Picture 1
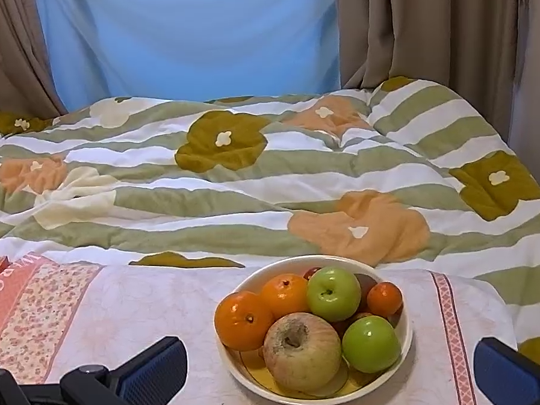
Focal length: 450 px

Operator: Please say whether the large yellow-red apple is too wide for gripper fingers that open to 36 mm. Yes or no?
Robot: yes
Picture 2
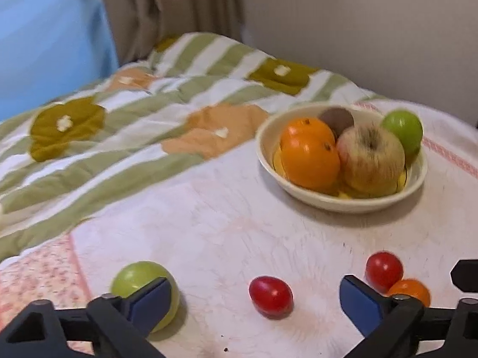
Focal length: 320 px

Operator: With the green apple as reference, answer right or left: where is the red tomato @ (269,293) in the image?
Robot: left
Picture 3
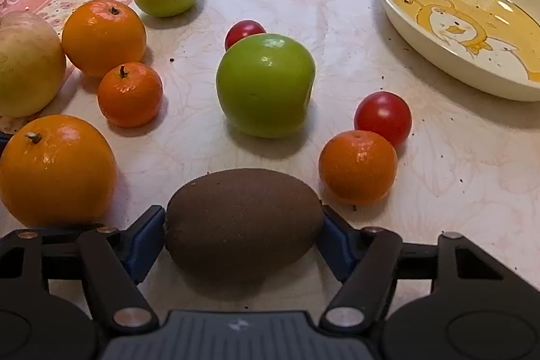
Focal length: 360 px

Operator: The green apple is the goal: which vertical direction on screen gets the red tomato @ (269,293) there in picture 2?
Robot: up
